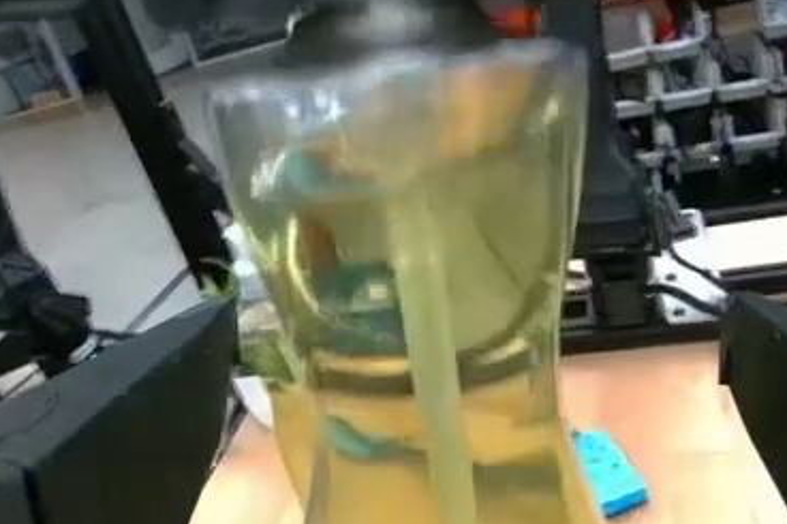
**What is the distance that the fingertips are from the blue sponge?**
approximately 402 millimeters

